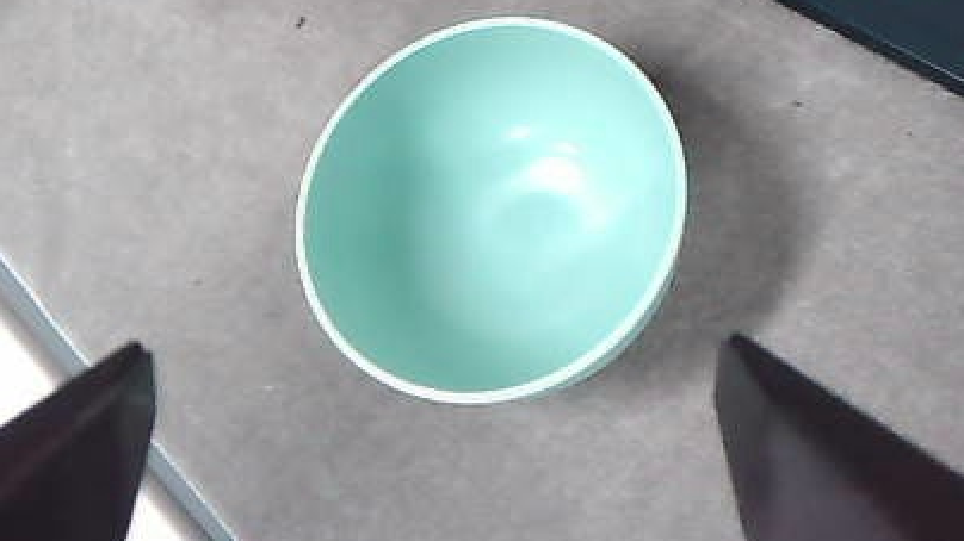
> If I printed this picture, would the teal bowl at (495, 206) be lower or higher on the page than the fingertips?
higher
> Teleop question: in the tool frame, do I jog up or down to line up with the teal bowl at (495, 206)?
down
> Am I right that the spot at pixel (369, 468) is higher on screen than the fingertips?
nope
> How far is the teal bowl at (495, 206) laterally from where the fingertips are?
right by 21 mm
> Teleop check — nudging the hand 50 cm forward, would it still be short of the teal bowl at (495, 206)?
nope
